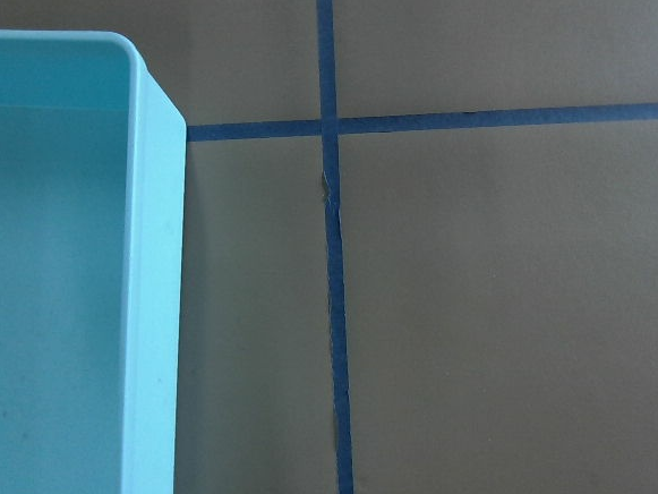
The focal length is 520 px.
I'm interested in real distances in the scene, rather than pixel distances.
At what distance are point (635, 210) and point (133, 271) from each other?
0.308m

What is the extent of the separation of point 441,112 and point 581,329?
6.66 inches

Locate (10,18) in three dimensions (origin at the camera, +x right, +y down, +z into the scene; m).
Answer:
(-0.207, -0.149, 0.345)

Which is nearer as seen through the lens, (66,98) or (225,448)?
(66,98)

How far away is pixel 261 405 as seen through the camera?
0.344 m

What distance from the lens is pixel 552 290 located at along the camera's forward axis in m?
0.339

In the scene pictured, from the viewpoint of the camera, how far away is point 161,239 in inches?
11.39

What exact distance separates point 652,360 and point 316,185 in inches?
9.83

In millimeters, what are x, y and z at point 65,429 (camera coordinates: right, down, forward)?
(-170, 118, 341)

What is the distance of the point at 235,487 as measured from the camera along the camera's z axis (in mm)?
345

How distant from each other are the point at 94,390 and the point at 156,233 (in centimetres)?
13.0

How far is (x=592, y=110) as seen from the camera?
13.28 inches

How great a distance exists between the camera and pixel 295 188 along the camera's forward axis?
0.342 meters

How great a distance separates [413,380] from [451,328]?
42 mm

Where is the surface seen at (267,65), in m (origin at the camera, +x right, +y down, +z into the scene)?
(-0.040, -0.118, 0.341)

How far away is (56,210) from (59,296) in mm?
56

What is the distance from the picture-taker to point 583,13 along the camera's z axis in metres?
0.337

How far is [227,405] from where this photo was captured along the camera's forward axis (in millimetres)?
344

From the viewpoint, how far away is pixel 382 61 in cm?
34.0
